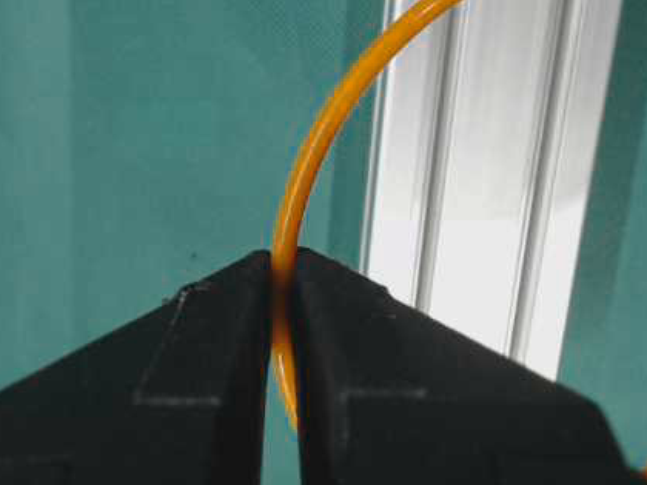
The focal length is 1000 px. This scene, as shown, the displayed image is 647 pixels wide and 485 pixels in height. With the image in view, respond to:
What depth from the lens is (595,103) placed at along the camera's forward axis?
0.273 meters

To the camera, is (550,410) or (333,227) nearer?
(550,410)

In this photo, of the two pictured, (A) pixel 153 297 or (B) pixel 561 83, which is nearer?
(B) pixel 561 83

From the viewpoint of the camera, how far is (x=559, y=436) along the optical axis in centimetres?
8.2

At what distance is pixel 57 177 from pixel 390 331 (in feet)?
0.722

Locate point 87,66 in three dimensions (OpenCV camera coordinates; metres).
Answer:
(-0.070, -0.052, 0.292)

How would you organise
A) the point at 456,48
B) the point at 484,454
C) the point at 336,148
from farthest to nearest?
the point at 336,148
the point at 456,48
the point at 484,454

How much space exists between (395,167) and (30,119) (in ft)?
0.363

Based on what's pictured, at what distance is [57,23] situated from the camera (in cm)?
28.6

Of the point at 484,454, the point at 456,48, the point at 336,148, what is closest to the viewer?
the point at 484,454

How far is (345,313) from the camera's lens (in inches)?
4.46

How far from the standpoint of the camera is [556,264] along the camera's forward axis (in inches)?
11.44

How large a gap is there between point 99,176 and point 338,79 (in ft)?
0.259

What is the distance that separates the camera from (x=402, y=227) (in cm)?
28.7

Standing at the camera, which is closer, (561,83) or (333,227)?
(561,83)

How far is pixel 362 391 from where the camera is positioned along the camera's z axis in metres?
0.088

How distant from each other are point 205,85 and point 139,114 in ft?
0.072

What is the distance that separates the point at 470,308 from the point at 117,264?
0.112 meters

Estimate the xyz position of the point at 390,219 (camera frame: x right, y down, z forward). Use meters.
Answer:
(0.019, -0.007, 0.286)

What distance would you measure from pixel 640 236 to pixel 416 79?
0.101 m

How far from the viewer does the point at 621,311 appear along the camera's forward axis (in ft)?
1.095

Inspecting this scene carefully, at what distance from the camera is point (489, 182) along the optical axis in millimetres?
281

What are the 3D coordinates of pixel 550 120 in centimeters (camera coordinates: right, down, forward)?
(6.2, -3.3, 27.6)
